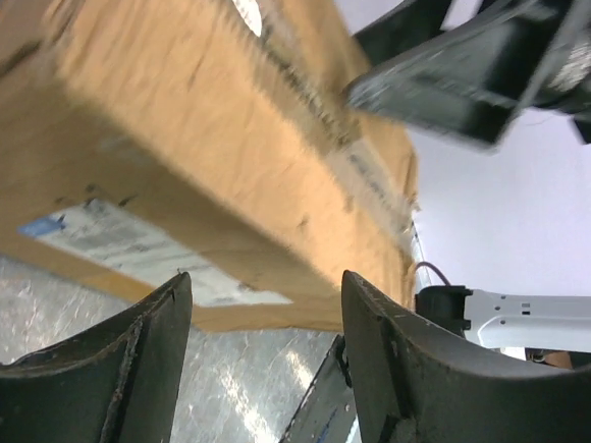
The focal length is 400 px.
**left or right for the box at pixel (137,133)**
left

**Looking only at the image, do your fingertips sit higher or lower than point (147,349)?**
higher

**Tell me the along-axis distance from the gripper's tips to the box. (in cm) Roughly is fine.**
1

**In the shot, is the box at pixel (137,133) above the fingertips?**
yes

